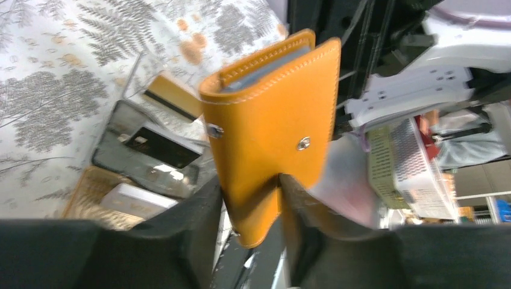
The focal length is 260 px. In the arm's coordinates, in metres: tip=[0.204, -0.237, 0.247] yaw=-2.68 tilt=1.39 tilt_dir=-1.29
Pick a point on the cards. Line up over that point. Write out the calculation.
Cards: at (174, 98)
Where the gripper would land: (252, 179)
Offset right in the picture ≈ 0.030 m (as if seen from straight overhead; perspective puts the point's pixel left of the landing spot)
Offset up in the picture ≈ 0.178 m
Picture right, in the arm's axes = (cos(yaw), sin(yaw)) = (cos(-2.68), sin(-2.68)) = (-0.895, -0.445)
Picture up, in the arm's axes = (-sin(yaw), cos(yaw)) = (0.445, -0.895)
Move = offset right × picture right + offset up × picture up = 0.030 × (-0.895, -0.445) + 0.178 × (0.445, -0.895) = (0.052, -0.173) m
New position = tip + move = (0.204, -0.237) + (0.052, -0.173) = (0.256, -0.410) m
Length of the move = √(0.052² + (-0.173)²) = 0.181 m
Lined up to begin with (within 0.02 m)? 0.181 ≥ 0.02, so no
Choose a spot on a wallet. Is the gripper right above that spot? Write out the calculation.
Wallet: at (271, 133)
Where the gripper would land: (252, 179)
Offset right in the picture ≈ -0.021 m (as if seen from straight overhead; perspective puts the point's pixel right of the landing spot)
Offset up in the picture ≈ 0.008 m
Picture right, in the arm's axes = (cos(yaw), sin(yaw)) = (cos(-2.68), sin(-2.68)) = (-0.895, -0.445)
Picture up, in the arm's axes = (-sin(yaw), cos(yaw)) = (0.445, -0.895)
Move = offset right × picture right + offset up × picture up = -0.021 × (-0.895, -0.445) + 0.008 × (0.445, -0.895) = (0.022, 0.002) m
New position = tip + move = (0.204, -0.237) + (0.022, 0.002) = (0.226, -0.235) m
Length of the move = √(0.022² + 0.002²) = 0.022 m
Lined up (within 0.02 m)? 0.022 ≥ 0.02, so no
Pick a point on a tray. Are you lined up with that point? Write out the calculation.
Tray: at (84, 187)
Where the gripper would land: (252, 179)
Offset right in the picture ≈ -0.043 m
Offset up in the picture ≈ 0.037 m (as if seen from straight overhead; perspective puts the point's pixel below the landing spot)
Picture right, in the arm's axes = (cos(yaw), sin(yaw)) = (cos(-2.68), sin(-2.68)) = (-0.895, -0.445)
Picture up, in the arm's axes = (-sin(yaw), cos(yaw)) = (0.445, -0.895)
Move = offset right × picture right + offset up × picture up = -0.043 × (-0.895, -0.445) + 0.037 × (0.445, -0.895) = (0.055, -0.014) m
New position = tip + move = (0.204, -0.237) + (0.055, -0.014) = (0.259, -0.251) m
Length of the move = √(0.055² + (-0.014)²) = 0.057 m
Lined up (within 0.02 m)? 0.057 ≥ 0.02, so no
